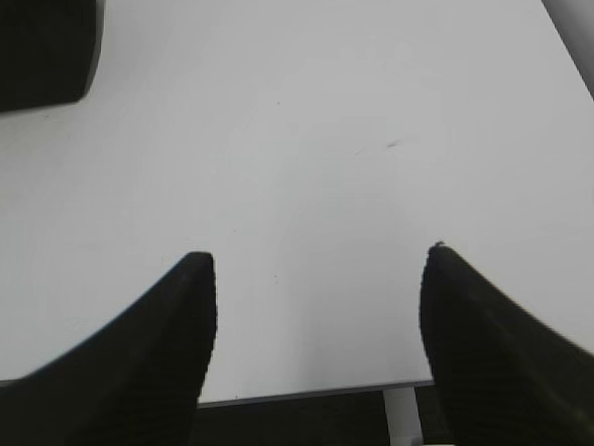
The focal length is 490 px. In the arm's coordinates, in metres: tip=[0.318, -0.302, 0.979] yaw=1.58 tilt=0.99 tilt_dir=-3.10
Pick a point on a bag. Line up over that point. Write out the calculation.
Bag: at (40, 32)
Going straight down, the gripper lands at: (328, 395)
Gap right in the image ≈ -0.177 m
Gap up in the image ≈ 0.211 m
Image right, in the arm's axes = (cos(yaw), sin(yaw)) = (cos(1.58), sin(1.58)) = (-0.009, 1.000)
Image up, in the arm's axes = (-sin(yaw), cos(yaw)) = (-1.000, -0.009)
Move = gap right × image right + gap up × image up = -0.177 × (-0.009, 1.000) + 0.211 × (-1.000, -0.009) = (-0.209, -0.179) m
Goal = tip + move = (0.318, -0.302) + (-0.209, -0.179) = (0.109, -0.481) m
Distance to move = √((-0.209)² + (-0.179)²) = 0.275 m
Lined up before the move (within 0.02 m)? 0.275 ≥ 0.02, so no
